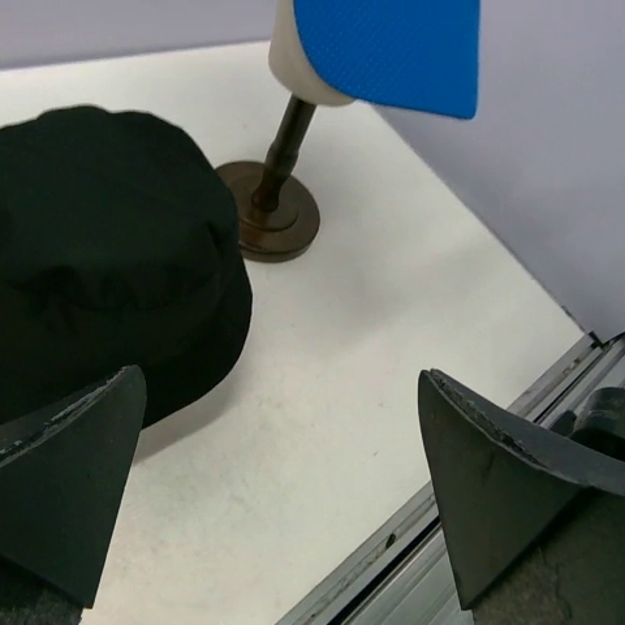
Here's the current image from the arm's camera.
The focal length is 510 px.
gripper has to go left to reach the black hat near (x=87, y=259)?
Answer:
Yes
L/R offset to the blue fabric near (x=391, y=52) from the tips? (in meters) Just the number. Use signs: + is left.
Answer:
-0.062
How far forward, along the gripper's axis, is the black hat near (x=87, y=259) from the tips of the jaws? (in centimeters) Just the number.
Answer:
12.0
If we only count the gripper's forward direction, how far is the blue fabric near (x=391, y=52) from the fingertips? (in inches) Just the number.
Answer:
10.9
